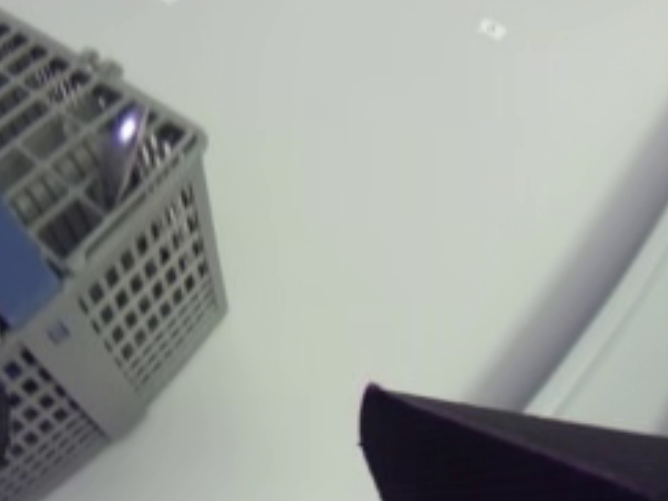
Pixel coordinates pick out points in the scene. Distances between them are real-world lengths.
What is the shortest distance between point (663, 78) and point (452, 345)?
0.895ft

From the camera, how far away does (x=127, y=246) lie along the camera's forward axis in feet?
0.606

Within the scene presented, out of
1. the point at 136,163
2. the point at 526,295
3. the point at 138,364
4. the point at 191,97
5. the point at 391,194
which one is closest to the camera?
the point at 136,163

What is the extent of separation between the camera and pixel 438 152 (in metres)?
0.347

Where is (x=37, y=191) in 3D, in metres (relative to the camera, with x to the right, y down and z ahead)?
(-0.090, -0.018, 0.175)

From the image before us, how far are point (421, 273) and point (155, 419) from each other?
14.3 centimetres

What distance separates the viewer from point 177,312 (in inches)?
9.37

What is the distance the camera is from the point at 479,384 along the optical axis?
0.904ft

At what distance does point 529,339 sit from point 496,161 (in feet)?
0.353

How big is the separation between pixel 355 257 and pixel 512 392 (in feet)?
0.329

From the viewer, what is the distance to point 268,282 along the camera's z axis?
299 mm

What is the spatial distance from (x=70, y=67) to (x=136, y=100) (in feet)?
0.116

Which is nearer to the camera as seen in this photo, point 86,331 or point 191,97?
point 86,331

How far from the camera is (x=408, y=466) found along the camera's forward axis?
0.091 m

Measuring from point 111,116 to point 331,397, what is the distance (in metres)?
0.152

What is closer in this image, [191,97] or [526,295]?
[526,295]

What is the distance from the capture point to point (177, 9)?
414 millimetres

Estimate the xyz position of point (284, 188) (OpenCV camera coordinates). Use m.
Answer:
(-0.026, -0.033, 0.329)

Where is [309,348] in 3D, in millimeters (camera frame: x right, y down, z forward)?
(-11, 44, 281)

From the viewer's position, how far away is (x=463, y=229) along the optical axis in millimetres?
320

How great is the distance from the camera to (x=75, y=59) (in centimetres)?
20.3

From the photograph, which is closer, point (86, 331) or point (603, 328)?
point (86, 331)

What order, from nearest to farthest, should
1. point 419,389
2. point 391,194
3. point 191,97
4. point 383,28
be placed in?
1. point 419,389
2. point 391,194
3. point 191,97
4. point 383,28
